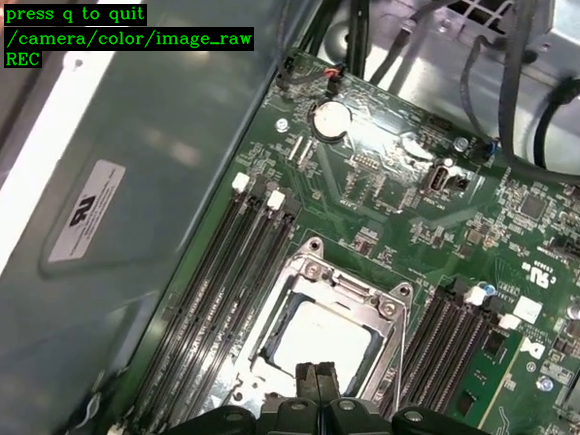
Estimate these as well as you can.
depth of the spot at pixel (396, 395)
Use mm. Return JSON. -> {"estimate_mm": 208}
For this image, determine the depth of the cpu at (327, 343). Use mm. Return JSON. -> {"estimate_mm": 204}
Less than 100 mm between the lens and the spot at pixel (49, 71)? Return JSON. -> {"estimate": true}
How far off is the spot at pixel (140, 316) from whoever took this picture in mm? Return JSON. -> {"estimate_mm": 206}
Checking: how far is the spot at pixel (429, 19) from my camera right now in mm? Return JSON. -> {"estimate_mm": 232}
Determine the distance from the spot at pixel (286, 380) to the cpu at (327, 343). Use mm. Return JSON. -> {"estimate_mm": 30}
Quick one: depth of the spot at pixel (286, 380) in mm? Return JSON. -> {"estimate_mm": 205}
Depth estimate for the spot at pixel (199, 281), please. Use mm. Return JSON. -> {"estimate_mm": 212}
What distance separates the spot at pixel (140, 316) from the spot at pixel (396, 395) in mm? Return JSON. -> {"estimate_mm": 146}
